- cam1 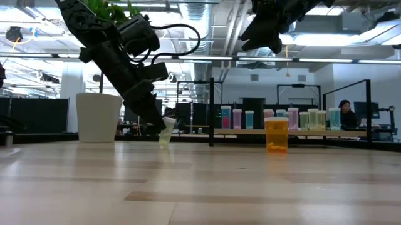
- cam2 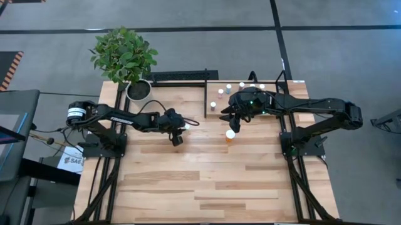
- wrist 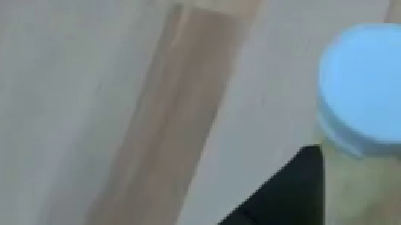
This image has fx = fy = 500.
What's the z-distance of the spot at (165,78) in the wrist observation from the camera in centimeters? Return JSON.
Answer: {"answer_cm": 17.3}
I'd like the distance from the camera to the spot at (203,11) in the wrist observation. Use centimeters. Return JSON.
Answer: {"answer_cm": 17.6}
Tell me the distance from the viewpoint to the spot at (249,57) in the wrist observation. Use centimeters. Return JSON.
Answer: {"answer_cm": 16.6}
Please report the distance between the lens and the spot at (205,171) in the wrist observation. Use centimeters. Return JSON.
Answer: {"answer_cm": 15.9}
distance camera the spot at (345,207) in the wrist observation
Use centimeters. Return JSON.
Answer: {"answer_cm": 14.3}
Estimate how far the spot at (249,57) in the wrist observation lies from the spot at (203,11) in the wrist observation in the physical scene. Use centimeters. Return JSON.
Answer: {"answer_cm": 2.5}
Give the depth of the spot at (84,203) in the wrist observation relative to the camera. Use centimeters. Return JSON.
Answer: {"answer_cm": 16.8}
